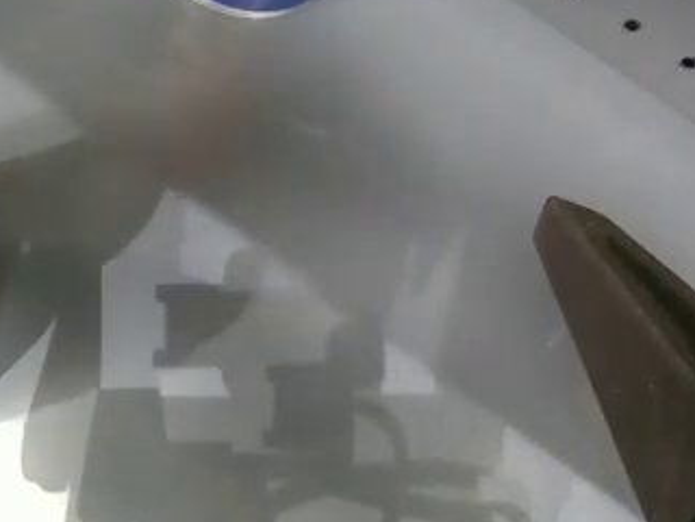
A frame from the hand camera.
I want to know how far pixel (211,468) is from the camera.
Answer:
20.0 cm.
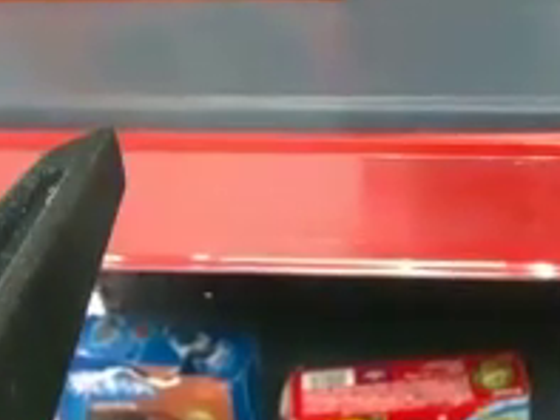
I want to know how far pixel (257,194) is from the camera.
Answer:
26.8 cm.
